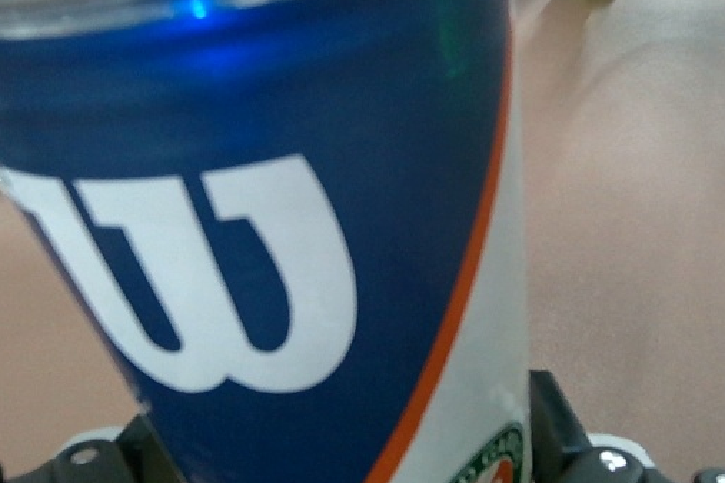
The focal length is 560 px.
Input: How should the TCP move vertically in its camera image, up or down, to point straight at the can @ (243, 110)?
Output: Looks like up.
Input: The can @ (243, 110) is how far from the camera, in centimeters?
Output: 6.6 cm, roughly.
